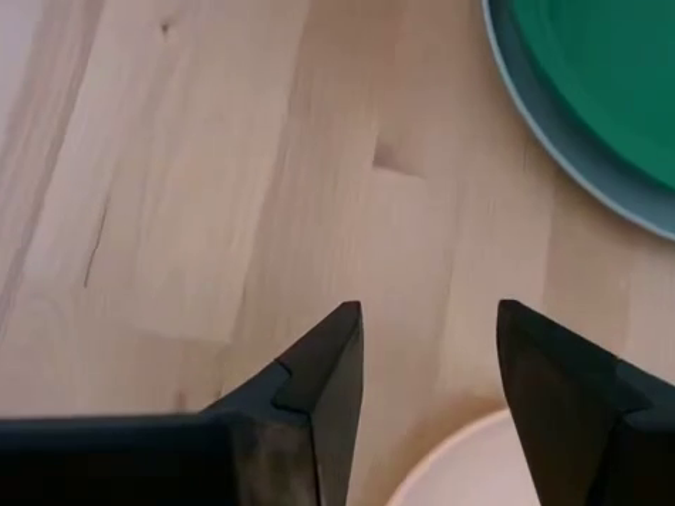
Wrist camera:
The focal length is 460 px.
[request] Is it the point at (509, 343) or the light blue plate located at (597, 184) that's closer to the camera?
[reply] The point at (509, 343)
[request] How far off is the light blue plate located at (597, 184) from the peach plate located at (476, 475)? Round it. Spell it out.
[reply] Fourteen centimetres
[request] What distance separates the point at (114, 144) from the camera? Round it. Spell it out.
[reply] Twenty-two centimetres
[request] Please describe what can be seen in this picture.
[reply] The two dark jaws of a gripper reach in from the bottom of the view over a light wooden surface. Parts of some round, dish-like items show at the edges: a green one resting on a grey-blue one at the top right, and a pale pinkish one at the bottom, partly behind a jaw.
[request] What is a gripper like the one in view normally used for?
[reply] It is used for grasping, holding and moving objects.
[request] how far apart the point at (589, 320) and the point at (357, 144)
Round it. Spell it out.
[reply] Fourteen centimetres
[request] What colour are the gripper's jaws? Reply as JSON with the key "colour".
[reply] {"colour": "black"}
